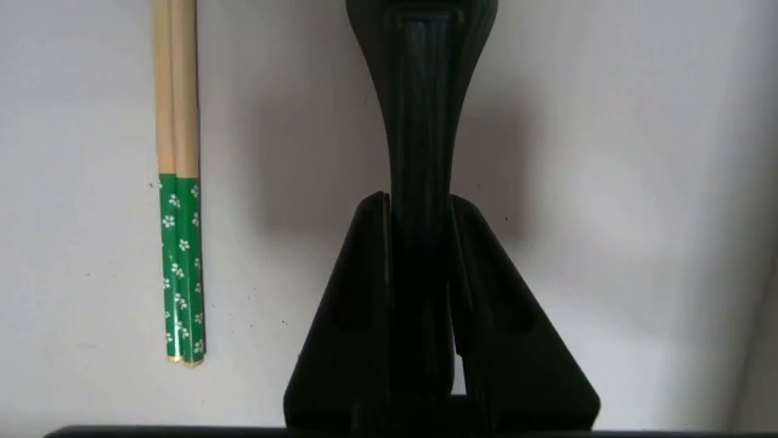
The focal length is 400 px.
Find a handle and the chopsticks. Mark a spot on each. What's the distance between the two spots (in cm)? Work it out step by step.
Handle: pixel (418, 99), depth ≈ 9.2 cm
Chopsticks: pixel (179, 183), depth ≈ 14.1 cm
Gap in the image plane ≈ 8.3 cm
Depth gap = 14.1 - 9.2 = 4.9 cm
Distance = sqrt(gap in the image plane^2 + depth gap^2) = sqrt(8.3^2 + 4.9^2) = 9.6 cm
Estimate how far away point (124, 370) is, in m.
0.165
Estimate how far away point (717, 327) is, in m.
0.157
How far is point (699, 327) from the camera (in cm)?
15.8
